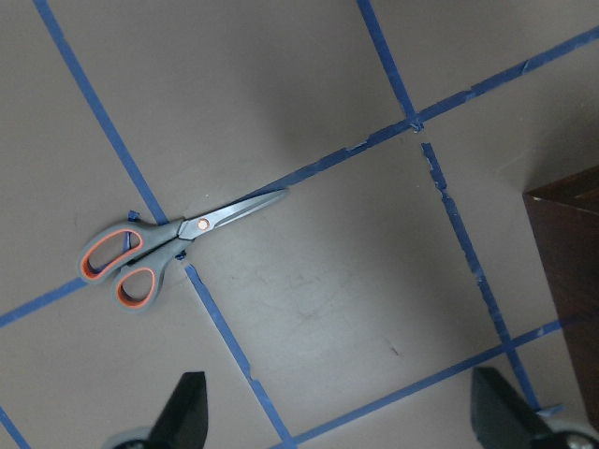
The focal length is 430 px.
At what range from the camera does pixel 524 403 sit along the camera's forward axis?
0.396 ft

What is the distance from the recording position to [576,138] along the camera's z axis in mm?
369

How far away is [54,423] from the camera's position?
0.42m

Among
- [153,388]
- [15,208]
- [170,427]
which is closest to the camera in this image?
[170,427]

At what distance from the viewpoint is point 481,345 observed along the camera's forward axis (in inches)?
15.99

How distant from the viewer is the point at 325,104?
0.36 meters

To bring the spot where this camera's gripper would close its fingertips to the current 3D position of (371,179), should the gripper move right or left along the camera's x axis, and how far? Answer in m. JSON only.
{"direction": "right", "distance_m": 0.047}

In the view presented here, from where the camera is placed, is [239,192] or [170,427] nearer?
[170,427]

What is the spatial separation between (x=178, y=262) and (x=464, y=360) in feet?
0.92

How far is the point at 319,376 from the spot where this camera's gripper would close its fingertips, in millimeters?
263

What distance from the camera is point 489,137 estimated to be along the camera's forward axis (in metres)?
0.37

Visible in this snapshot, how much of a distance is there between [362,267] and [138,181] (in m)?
0.21

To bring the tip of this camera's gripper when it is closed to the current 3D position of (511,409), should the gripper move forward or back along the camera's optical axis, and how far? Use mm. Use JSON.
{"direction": "back", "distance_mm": 42}

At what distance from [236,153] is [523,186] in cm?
24.9

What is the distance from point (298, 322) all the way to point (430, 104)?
0.22 m

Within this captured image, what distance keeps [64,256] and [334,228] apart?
9.42 inches

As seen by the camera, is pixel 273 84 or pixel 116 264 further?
pixel 116 264

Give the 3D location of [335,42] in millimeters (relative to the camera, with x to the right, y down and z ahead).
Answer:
(27, -148, 348)

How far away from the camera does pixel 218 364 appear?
0.41m

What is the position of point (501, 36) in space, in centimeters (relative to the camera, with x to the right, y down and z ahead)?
(16.1, -15.4, 35.1)

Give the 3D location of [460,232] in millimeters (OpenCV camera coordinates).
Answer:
(140, 6, 383)

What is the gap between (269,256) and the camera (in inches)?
15.18

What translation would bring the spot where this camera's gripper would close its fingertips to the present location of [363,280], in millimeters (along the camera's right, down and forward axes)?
(43, -9, 231)

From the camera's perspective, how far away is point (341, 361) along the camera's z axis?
40.7 centimetres

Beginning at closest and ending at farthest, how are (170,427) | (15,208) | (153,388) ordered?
(170,427) < (15,208) < (153,388)

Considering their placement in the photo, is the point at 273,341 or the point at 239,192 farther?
the point at 273,341

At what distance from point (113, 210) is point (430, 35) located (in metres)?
0.30
